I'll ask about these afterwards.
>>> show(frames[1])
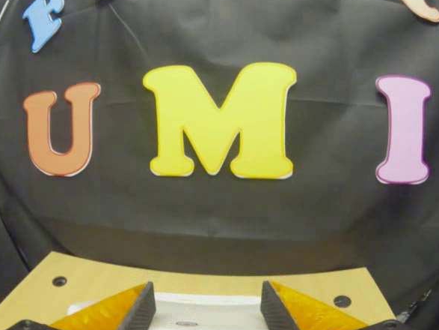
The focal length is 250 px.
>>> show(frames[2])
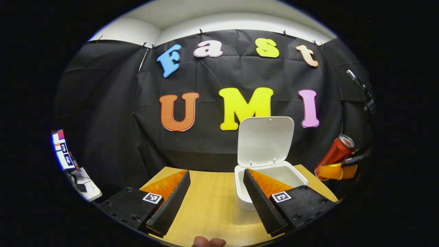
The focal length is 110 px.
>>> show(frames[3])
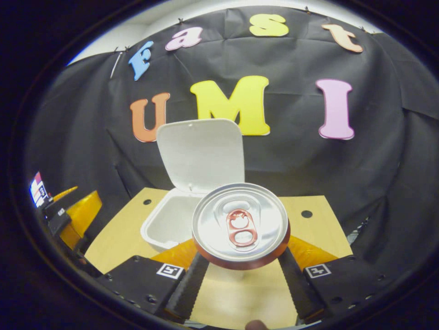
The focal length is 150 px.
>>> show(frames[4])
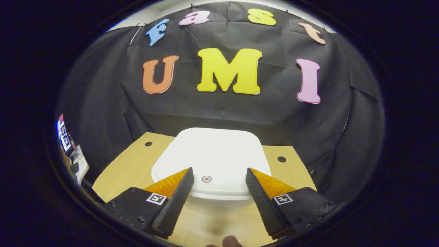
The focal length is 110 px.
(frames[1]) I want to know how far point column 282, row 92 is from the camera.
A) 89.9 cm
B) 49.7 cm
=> B)
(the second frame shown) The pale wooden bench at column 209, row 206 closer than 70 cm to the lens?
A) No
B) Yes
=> B)
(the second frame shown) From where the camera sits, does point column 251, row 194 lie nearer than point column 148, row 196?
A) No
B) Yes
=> A)
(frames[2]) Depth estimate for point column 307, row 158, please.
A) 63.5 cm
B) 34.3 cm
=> A)
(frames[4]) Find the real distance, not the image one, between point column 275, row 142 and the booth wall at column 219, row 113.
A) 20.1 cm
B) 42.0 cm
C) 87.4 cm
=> B)
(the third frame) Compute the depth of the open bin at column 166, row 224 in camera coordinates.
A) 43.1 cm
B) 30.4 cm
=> B)
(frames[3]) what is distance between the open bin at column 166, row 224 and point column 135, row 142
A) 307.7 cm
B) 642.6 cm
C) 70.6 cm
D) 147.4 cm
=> C)
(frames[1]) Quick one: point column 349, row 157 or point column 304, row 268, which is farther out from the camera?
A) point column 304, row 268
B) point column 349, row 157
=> A)
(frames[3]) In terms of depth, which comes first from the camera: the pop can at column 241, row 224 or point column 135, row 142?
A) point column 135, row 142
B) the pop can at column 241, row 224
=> B)
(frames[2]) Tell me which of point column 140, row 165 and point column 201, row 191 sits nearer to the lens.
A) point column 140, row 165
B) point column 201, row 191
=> B)
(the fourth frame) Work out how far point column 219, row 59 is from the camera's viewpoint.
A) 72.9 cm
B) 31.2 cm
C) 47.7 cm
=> C)
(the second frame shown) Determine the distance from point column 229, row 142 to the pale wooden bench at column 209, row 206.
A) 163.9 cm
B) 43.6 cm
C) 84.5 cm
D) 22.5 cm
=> B)
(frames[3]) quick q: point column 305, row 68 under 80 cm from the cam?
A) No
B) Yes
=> B)
